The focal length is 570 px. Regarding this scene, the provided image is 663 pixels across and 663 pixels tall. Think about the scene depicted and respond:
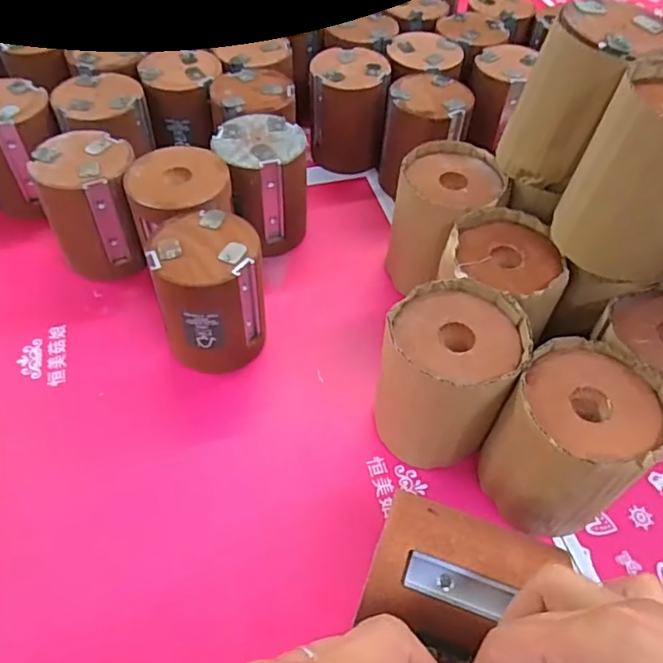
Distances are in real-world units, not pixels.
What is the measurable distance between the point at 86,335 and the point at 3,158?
17.7 centimetres

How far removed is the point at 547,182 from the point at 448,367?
0.18 metres

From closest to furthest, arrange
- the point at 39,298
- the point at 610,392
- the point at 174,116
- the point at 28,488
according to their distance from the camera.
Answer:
the point at 610,392
the point at 28,488
the point at 39,298
the point at 174,116

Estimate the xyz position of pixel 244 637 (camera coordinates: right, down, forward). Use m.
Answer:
(-0.054, 0.188, 0.349)

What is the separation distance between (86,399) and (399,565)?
27.0 cm

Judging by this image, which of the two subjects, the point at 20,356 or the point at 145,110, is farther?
the point at 145,110

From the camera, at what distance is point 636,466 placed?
301mm

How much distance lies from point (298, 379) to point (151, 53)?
1.155 ft

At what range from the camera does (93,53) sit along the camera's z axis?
54.3cm

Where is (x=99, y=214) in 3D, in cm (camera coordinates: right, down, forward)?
(-18.5, -9.3, 45.3)

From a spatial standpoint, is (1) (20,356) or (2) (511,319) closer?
(2) (511,319)

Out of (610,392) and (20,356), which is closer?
(610,392)

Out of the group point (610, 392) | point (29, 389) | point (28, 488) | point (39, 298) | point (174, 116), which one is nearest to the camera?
point (610, 392)

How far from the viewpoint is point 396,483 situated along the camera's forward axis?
39.9cm

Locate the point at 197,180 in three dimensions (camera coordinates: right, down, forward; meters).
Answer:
(-0.103, -0.116, 0.438)

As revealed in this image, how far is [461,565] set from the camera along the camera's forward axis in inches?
11.38

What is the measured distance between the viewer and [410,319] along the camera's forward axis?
36.0 cm

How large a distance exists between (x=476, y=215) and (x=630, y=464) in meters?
0.20

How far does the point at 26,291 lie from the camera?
19.34 inches

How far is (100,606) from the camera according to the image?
0.36 metres

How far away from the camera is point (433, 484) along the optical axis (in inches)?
15.77

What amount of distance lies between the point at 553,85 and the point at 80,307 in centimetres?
40.4

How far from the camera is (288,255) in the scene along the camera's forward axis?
1.751 ft
